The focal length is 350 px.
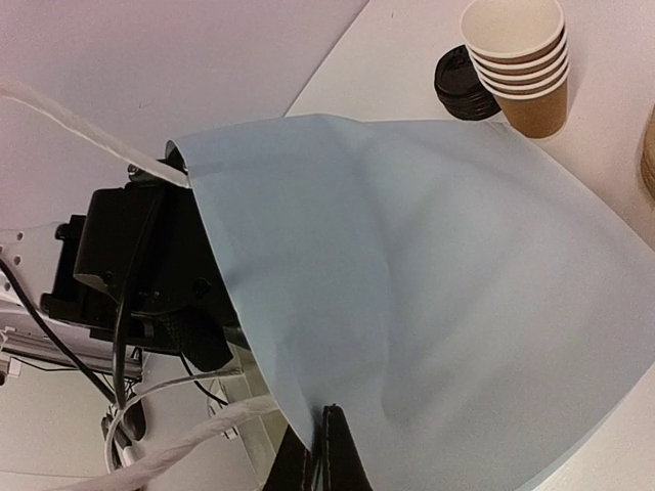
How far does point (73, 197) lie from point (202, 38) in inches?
12.61

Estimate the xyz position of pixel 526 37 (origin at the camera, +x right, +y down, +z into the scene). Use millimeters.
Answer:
(152, -154, 197)

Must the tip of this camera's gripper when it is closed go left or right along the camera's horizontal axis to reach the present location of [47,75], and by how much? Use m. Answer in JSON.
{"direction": "left", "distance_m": 0.378}

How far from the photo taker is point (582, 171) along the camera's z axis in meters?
0.267

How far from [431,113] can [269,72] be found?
299 mm

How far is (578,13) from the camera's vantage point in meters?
0.293

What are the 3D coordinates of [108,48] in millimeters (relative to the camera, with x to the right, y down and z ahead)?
(-299, -280, 383)

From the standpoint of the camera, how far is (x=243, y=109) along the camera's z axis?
557mm

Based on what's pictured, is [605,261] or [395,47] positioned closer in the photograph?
[605,261]

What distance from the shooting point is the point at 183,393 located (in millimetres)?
545

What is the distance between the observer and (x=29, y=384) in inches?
26.50

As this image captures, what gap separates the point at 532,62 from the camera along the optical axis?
0.199 m

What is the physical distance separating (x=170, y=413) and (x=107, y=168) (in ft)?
1.441

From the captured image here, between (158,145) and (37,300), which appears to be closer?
(37,300)

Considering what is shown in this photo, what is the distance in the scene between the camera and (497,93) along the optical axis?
0.254 m

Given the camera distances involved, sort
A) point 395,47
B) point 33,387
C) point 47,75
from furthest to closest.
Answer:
point 33,387 → point 395,47 → point 47,75

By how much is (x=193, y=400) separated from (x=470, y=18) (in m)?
0.627

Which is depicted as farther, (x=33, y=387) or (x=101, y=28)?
(x=33, y=387)

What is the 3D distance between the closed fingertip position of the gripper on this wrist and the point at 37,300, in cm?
18.6

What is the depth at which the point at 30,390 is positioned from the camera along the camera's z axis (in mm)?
684

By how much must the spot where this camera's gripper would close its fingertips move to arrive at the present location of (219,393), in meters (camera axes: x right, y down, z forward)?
(-0.150, 0.169, 0.390)

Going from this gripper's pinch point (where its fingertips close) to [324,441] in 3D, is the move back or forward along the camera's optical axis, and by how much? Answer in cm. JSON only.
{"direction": "back", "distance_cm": 1.9}

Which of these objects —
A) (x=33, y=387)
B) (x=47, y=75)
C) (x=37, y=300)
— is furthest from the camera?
(x=33, y=387)

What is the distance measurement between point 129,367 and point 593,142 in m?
0.849

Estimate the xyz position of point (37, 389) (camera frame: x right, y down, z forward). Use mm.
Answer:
(-780, 395, 697)

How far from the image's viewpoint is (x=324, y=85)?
0.560m

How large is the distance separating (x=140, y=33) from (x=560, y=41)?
1.668 feet
